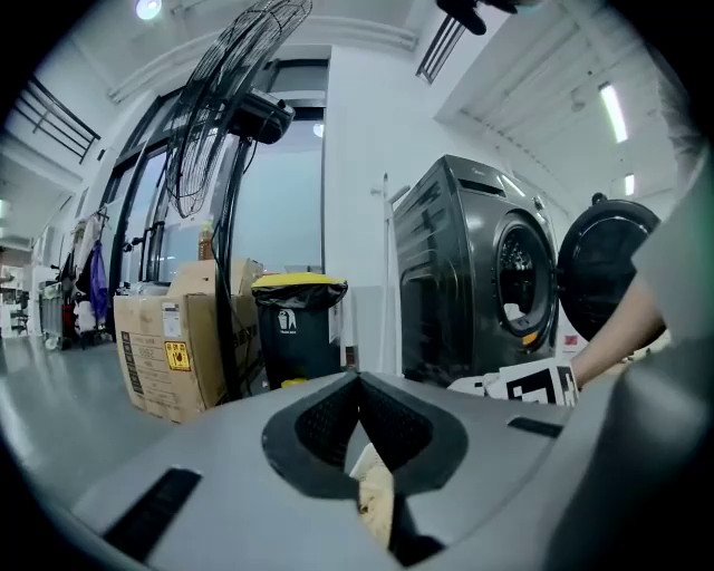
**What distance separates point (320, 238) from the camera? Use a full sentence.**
The camera sees point (320, 238) at a depth of 141.0cm.

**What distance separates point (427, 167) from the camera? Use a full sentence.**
The camera sees point (427, 167) at a depth of 127.4cm.

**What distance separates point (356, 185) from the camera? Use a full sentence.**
The camera sees point (356, 185) at a depth of 113.6cm.

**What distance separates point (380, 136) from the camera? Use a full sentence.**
The camera sees point (380, 136) at a depth of 120.2cm.

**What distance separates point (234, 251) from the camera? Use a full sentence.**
The camera sees point (234, 251) at a depth of 127.8cm.

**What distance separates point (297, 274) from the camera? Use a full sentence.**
The camera sees point (297, 274) at a depth of 67.6cm.

